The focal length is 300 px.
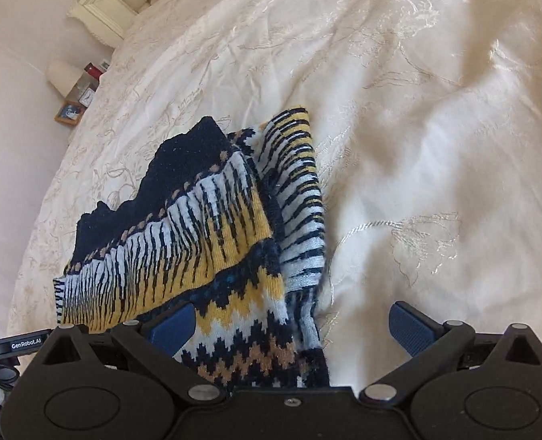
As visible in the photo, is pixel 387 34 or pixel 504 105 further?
pixel 387 34

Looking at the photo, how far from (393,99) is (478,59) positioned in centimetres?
7.3

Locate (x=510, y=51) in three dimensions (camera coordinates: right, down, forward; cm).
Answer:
(15.4, -11.6, 12.6)

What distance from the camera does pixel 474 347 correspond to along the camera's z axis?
0.228 feet

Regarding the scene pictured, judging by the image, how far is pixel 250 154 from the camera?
259mm

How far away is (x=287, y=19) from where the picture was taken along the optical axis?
0.327 m

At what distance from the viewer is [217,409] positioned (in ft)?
0.165

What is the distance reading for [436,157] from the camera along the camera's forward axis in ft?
0.496

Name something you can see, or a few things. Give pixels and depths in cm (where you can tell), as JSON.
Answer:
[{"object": "pale headboard", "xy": [106, 9]}, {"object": "sweater", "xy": [193, 234], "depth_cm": 23.4}, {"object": "embroidered cream bedspread", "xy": [451, 173], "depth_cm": 14.6}]

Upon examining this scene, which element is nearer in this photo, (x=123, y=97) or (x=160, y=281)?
(x=160, y=281)

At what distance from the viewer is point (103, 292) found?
294mm

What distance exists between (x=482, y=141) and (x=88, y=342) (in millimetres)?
206

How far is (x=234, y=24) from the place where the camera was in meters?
0.407

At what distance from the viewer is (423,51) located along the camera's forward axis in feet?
0.593

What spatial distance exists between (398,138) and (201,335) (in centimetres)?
18.1

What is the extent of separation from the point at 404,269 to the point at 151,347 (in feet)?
0.416

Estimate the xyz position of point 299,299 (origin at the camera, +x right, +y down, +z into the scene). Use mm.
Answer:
(15, 43, 158)

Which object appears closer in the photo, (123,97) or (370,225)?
(370,225)
